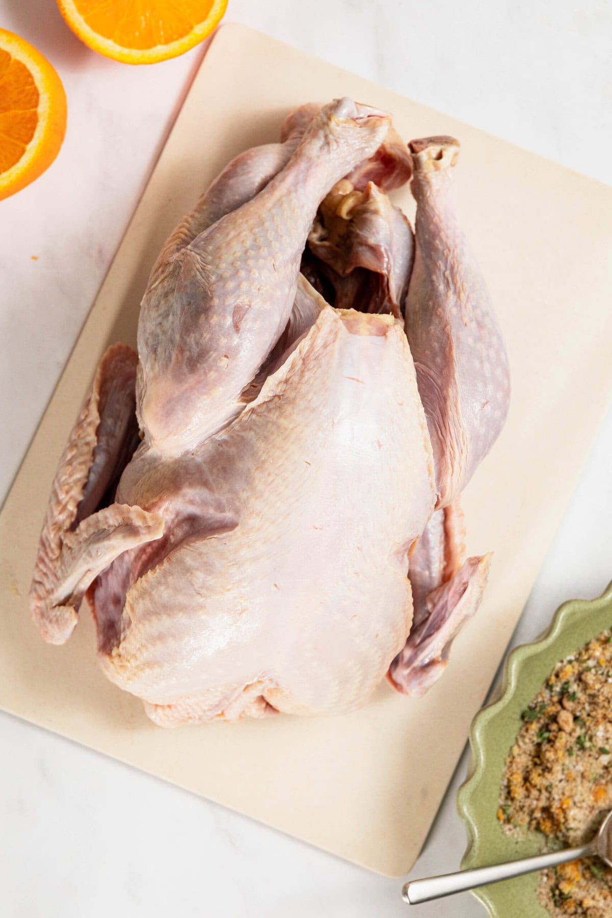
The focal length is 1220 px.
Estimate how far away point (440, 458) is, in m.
0.62
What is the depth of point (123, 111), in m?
0.72
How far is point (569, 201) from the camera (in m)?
0.72
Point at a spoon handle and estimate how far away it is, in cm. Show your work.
Pixel: (486, 874)
Edges: (402, 896), (593, 848)
Size in pixels = sqrt((593 - 402)^2 + (896 - 848)^2) = 197 px
True size: about 10.5 cm
Distance from the camera = focal length * true size / size in pixels = 1220 * 10.5 / 197 = 65.0 cm
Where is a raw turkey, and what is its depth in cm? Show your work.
Pixel: (287, 439)
Edges: (196, 719), (388, 118)
Size in pixels = sqrt((388 - 196)^2 + (719 - 118)^2) = 631 px
True size: about 31.1 cm
Distance from the camera = focal length * true size / size in pixels = 1220 * 31.1 / 631 = 60.1 cm
